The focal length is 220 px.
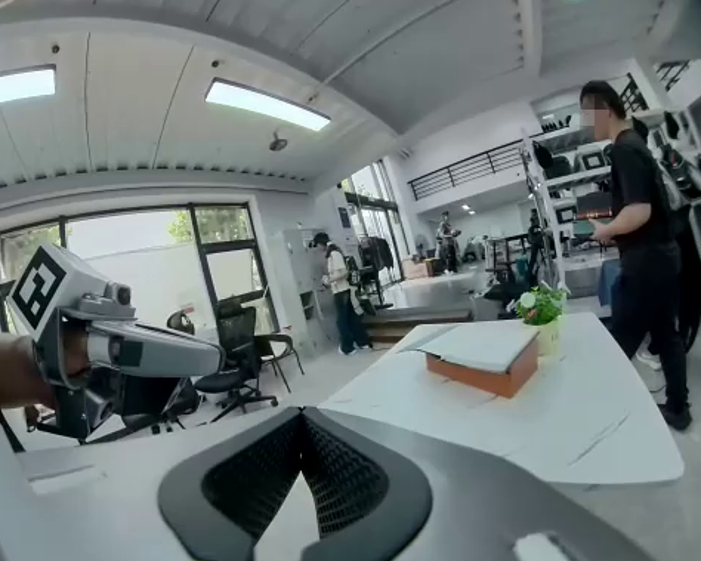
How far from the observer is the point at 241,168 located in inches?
110.30

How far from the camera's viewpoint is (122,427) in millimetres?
1296

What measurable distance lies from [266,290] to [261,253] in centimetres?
60.6

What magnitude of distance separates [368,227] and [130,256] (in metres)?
4.742

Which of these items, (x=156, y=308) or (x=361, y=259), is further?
(x=361, y=259)

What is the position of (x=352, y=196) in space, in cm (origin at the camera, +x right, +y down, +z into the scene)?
(8.7, -199.0, 520.8)

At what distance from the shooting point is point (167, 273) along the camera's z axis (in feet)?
7.492

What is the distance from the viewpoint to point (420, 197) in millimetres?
6407

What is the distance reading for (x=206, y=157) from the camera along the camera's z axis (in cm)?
224.9

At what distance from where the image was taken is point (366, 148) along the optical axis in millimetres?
3206

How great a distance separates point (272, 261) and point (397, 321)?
199.7cm

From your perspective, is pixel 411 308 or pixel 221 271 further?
pixel 411 308

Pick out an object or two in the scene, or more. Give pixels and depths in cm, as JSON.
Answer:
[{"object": "notebook", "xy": [482, 350], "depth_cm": 44.1}]

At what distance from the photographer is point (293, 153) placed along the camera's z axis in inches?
115.53

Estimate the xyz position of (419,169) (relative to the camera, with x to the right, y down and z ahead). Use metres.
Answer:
(2.063, -3.216, 6.286)

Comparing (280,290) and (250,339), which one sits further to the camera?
(280,290)

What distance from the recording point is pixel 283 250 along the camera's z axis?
117.54 inches

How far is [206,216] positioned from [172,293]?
123.3 centimetres
